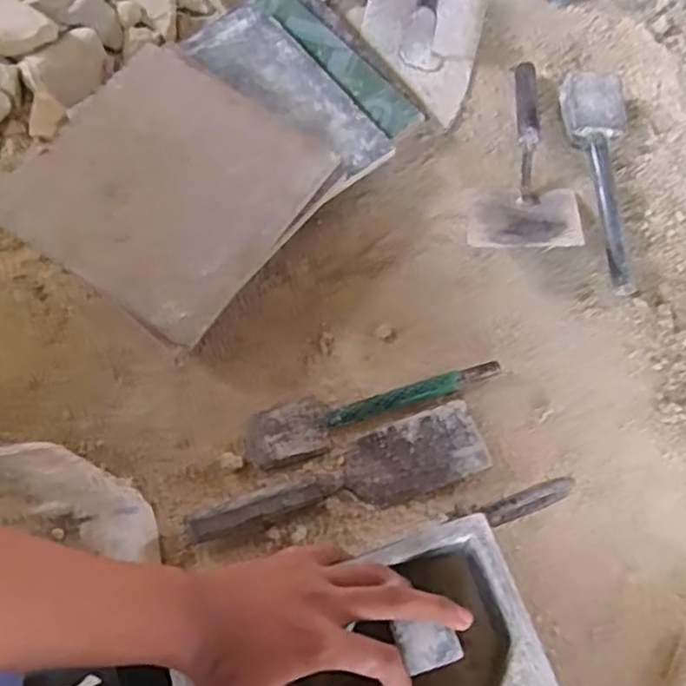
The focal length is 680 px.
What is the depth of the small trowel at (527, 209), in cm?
72.2
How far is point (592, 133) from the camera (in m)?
0.689
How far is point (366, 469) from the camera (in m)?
0.583
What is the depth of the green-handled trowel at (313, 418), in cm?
64.0
